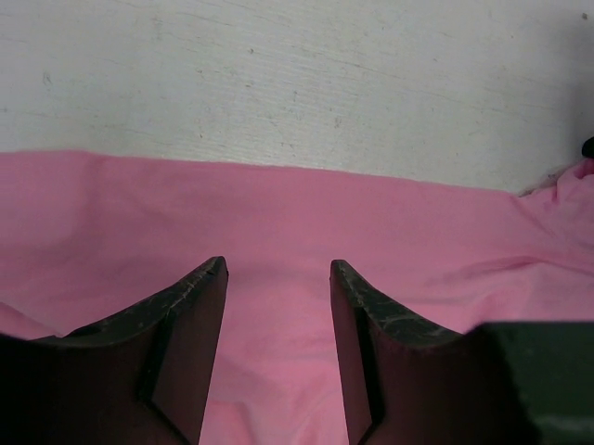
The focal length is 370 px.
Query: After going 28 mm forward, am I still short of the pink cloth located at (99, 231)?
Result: Yes
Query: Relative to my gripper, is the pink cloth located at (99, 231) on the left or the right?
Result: Left, that's it.
